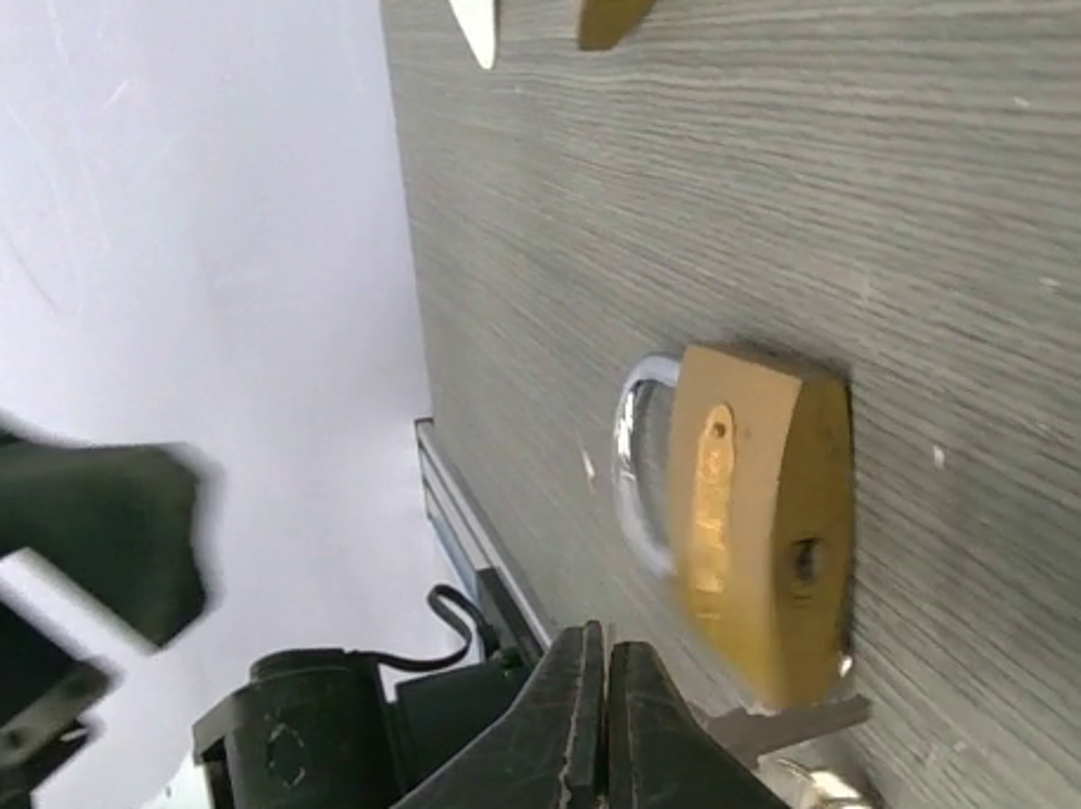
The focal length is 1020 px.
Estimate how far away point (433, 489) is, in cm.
71.2
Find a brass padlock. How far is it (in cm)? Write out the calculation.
Location: (756, 555)
Opposite edges: (734, 347), (734, 671)
Apparent span = 671 - 347 = 324 px
Real span: about 6.6 cm
Depth = focal length * real span / apparent span = 1020 * 6.6 / 324 = 20.8 cm
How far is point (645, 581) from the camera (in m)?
0.314
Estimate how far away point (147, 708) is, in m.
0.738
